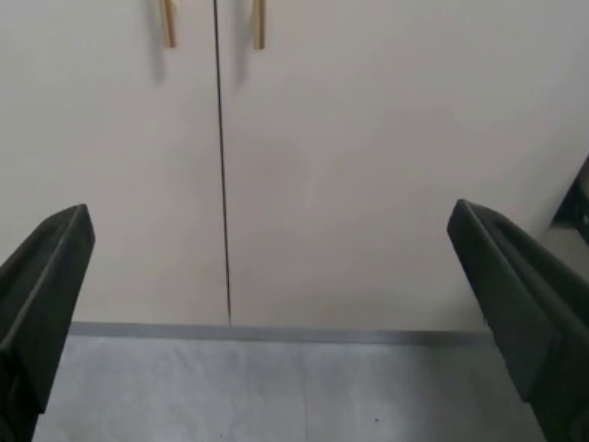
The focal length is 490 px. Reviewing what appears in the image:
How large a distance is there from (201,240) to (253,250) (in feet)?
0.236

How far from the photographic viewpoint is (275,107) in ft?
1.637

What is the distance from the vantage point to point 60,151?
515 mm

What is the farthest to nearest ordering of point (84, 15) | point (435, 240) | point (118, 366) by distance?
point (118, 366) → point (435, 240) → point (84, 15)

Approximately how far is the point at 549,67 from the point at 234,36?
0.994 feet

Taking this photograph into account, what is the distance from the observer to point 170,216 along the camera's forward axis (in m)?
0.594

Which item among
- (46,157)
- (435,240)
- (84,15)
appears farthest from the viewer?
(435,240)

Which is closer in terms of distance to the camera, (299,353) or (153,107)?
(153,107)

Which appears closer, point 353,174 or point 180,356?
point 353,174

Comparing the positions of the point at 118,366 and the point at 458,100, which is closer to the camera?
the point at 458,100

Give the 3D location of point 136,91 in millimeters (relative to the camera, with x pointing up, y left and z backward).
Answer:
(131, 161, -474)

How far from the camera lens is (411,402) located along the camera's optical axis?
2.681 feet

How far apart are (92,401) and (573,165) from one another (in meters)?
0.779

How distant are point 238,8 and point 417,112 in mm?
210

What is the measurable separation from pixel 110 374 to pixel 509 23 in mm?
777

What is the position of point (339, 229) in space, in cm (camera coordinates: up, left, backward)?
(-1.2, -5.5, -62.9)

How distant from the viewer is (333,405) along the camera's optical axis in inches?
31.64

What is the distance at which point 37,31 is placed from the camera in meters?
0.424

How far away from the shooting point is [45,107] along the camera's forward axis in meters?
0.478

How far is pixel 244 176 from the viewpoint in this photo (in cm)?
55.9

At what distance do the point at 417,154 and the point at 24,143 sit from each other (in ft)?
1.436

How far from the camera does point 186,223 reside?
60.6 cm

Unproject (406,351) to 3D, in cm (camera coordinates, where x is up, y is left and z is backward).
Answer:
(-24.1, -20.2, -89.7)
